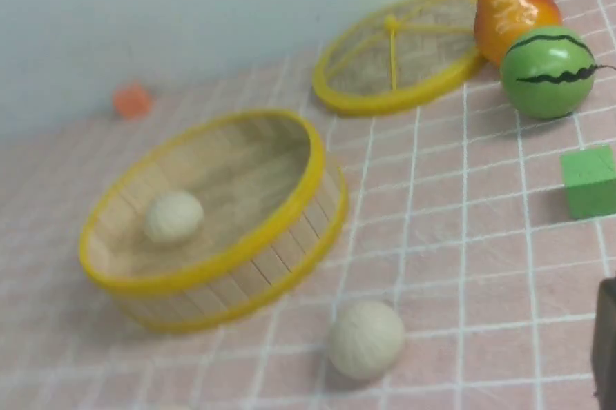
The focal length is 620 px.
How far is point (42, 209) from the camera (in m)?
0.754
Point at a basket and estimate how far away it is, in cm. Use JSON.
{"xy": [247, 160], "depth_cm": 61.8}
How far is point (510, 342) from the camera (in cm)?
39.9
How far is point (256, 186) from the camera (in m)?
0.577
